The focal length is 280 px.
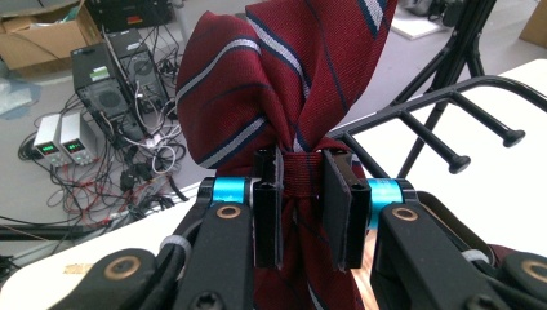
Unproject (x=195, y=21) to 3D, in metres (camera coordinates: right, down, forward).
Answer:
(-0.429, -0.732, 1.528)

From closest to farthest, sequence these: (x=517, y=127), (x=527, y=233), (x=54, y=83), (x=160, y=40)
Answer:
(x=527, y=233)
(x=517, y=127)
(x=54, y=83)
(x=160, y=40)

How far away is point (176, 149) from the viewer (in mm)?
1329

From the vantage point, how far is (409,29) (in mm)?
1927

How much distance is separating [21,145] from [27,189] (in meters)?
0.348

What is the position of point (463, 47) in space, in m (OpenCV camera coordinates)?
(0.844, -0.479, 1.233)

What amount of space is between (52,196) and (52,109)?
2.377ft

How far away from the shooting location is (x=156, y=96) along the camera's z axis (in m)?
1.474

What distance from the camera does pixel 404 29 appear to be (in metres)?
1.931

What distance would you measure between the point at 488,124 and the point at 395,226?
155mm

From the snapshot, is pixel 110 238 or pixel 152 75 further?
pixel 152 75

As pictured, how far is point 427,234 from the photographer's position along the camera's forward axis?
0.205 feet

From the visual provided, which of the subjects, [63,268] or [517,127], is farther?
[517,127]

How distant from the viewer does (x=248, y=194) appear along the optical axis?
0.278 ft

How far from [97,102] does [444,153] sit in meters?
1.344

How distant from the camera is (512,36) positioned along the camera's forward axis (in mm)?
1864

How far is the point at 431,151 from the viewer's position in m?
0.403
